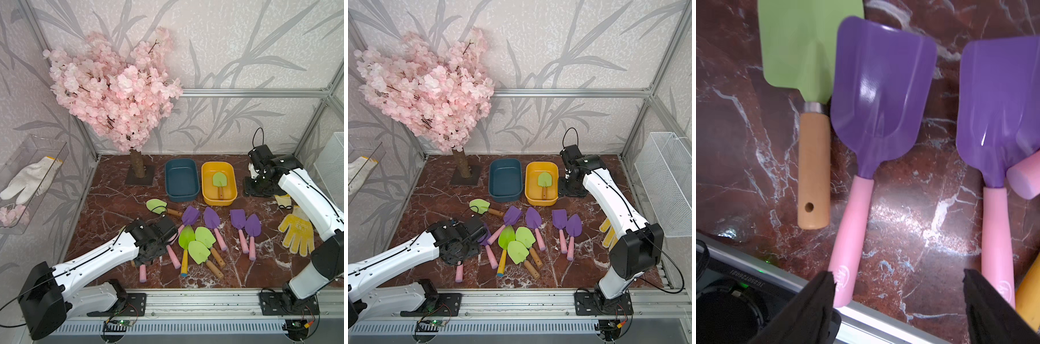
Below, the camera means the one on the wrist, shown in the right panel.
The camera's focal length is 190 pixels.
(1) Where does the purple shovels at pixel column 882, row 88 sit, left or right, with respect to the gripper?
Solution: left
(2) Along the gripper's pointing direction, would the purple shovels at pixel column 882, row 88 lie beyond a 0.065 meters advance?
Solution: yes
